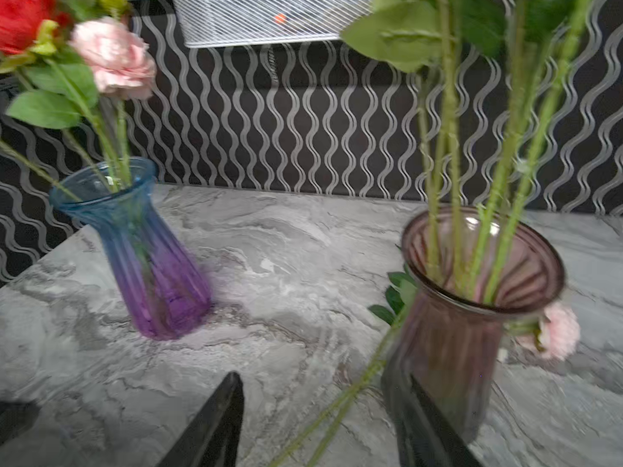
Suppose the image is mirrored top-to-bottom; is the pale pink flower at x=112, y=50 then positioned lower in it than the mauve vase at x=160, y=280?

yes

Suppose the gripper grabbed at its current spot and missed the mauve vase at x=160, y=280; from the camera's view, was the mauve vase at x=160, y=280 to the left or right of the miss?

left

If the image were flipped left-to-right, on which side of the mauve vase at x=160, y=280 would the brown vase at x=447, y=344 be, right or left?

left

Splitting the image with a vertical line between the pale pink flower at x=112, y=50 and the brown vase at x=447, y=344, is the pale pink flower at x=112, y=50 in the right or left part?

left

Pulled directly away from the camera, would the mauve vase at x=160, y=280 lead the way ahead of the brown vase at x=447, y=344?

yes

